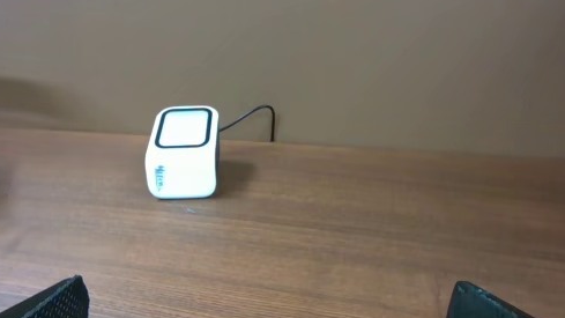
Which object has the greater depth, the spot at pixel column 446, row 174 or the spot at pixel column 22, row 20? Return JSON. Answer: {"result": "spot at pixel column 22, row 20"}
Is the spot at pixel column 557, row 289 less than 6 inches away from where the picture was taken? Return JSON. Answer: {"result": false}
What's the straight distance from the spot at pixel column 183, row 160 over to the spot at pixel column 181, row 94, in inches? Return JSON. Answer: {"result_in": 8.4}
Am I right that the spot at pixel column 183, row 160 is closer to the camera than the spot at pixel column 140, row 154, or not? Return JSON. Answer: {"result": true}
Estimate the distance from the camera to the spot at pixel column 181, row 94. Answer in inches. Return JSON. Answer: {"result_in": 25.0}
